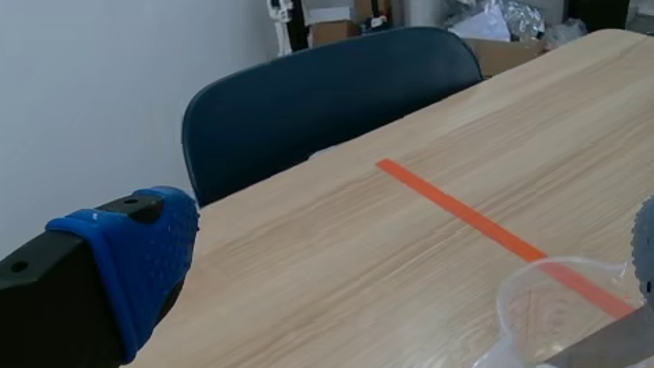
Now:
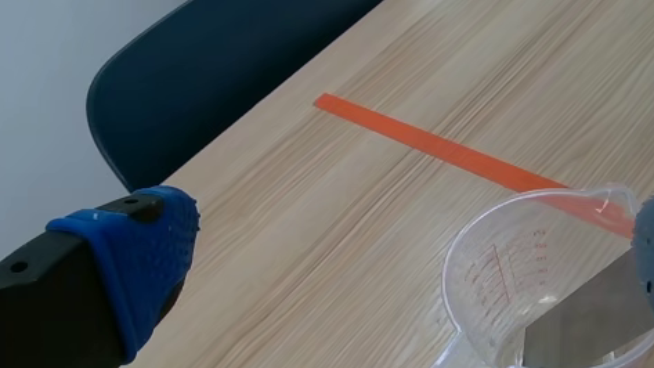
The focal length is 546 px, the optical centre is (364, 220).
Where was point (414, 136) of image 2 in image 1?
[459, 208]
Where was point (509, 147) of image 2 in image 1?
[536, 234]
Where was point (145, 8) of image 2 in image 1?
[209, 48]
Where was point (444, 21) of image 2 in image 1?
[494, 127]
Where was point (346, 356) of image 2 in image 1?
[385, 358]
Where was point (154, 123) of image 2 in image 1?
[235, 144]
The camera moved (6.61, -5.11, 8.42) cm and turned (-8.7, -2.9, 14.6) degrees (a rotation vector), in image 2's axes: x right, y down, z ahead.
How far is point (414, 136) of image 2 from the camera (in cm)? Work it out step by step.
Match in image 1: (459, 208)
Lens distortion: small
Corrected for the turn = (459, 208) rotated by (8.7, 2.9, -14.6) degrees = (473, 96)
Disparity in x = 473 - 414 = 59 px
Pixels from centre = 473 - 364 = 109 px
Depth = (focal length * move right - pixels from centre * move ahead) / disparity = (546 * 6.61 - 109 * 8.42) / 59 = (3609.06 - 917.78) / 59 = 2691.28 / 59 = 45.6 cm
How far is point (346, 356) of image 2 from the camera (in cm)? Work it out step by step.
Match in image 1: (385, 358)
Lens distortion: small
Corrected for the turn = (385, 358) rotated by (8.7, 2.9, -14.6) degrees = (435, 261)
Disparity in y = 261 - 356 = -95 px
Pixels from centre = 261 - 220 = 41 px
Depth = (focal length * move down - pixels from centre * move ahead) / disparity = (546 * (-5.11) - 41 * 8.42) / (-95) = (-2790.06 - 345.22) / (-95) = -3135.28 / (-95) = 33.0 cm
